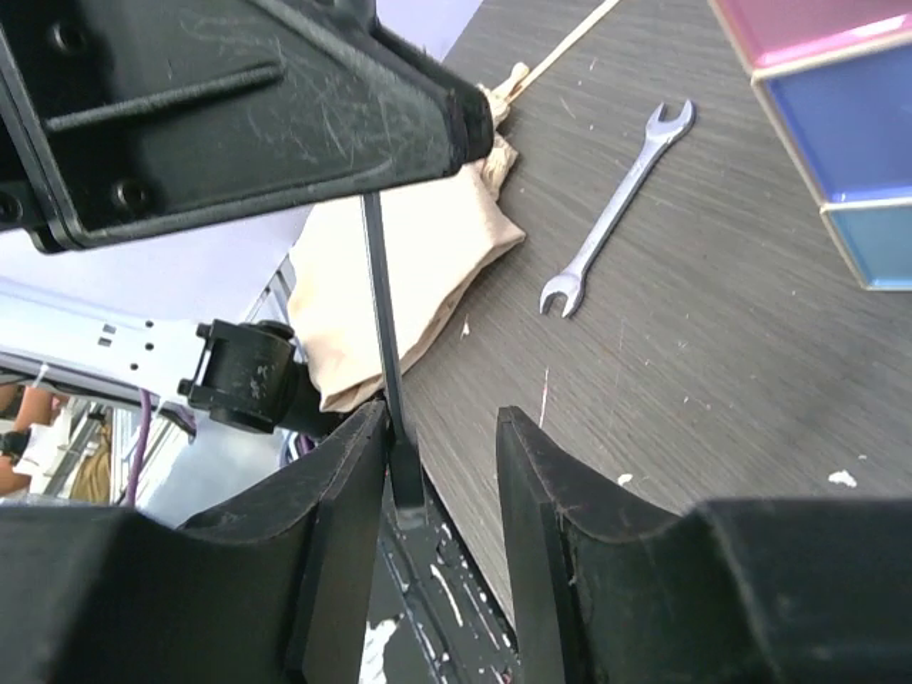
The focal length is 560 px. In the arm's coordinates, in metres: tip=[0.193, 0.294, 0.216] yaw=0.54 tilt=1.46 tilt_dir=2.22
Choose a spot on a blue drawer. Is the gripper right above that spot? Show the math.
Blue drawer: pixel (844, 113)
Going straight down, the gripper lands at: (440, 415)
Gap right in the image ≈ 0.109 m
Gap up in the image ≈ 0.087 m
Image right, in the arm's axes = (cos(yaw), sin(yaw)) = (cos(0.54), sin(0.54)) = (0.858, 0.514)
Image up, in the arm's axes = (-sin(yaw), cos(yaw)) = (-0.514, 0.858)
Move = gap right × image right + gap up × image up = 0.109 × (0.858, 0.514) + 0.087 × (-0.514, 0.858) = (0.049, 0.131) m
New position = tip + move = (0.193, 0.294) + (0.049, 0.131) = (0.242, 0.425) m
Length of the move = √(0.049² + 0.131²) = 0.140 m
Lined up (within 0.02 m)? 0.140 ≥ 0.02, so no
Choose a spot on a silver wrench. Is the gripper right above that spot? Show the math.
Silver wrench: pixel (567, 284)
Going straight down, the gripper lands at: (440, 415)
Gap right in the image ≈ -0.058 m (as if seen from straight overhead; perspective puts the point's pixel right of the landing spot)
Gap up in the image ≈ 0.180 m
Image right, in the arm's axes = (cos(yaw), sin(yaw)) = (cos(0.54), sin(0.54)) = (0.858, 0.514)
Image up, in the arm's axes = (-sin(yaw), cos(yaw)) = (-0.514, 0.858)
Move = gap right × image right + gap up × image up = -0.058 × (0.858, 0.514) + 0.180 × (-0.514, 0.858) = (-0.142, 0.125) m
New position = tip + move = (0.193, 0.294) + (-0.142, 0.125) = (0.051, 0.419) m
Length of the move = √((-0.142)² + 0.125²) = 0.189 m
Lined up (within 0.02 m)? 0.189 ≥ 0.02, so no
